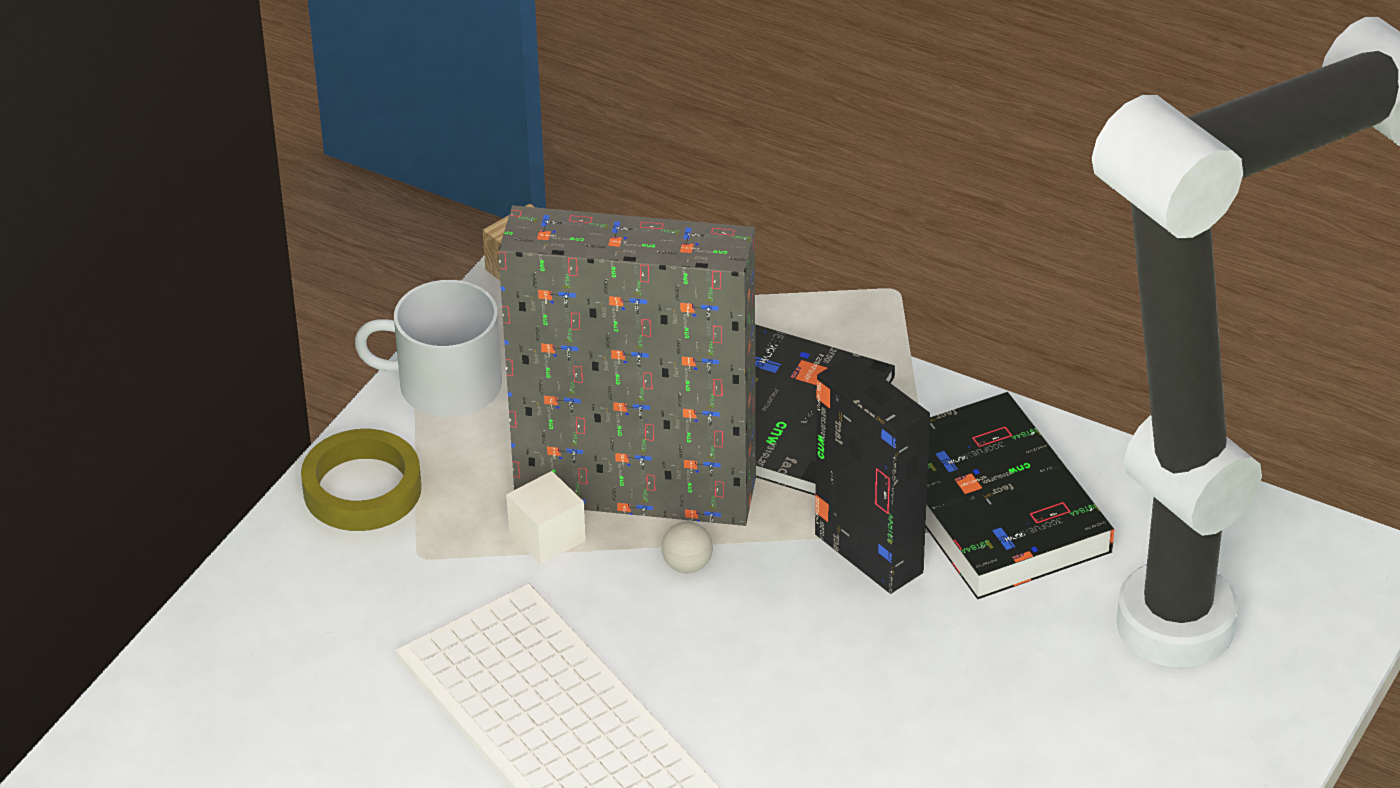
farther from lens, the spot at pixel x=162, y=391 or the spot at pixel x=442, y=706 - the spot at pixel x=162, y=391
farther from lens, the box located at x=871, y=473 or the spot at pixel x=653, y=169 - the spot at pixel x=653, y=169
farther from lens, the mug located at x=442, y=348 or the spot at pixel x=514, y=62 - the spot at pixel x=514, y=62
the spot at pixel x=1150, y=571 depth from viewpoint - 2.95 metres
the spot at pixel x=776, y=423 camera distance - 3.17 metres
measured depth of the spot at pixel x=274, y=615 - 3.03 metres
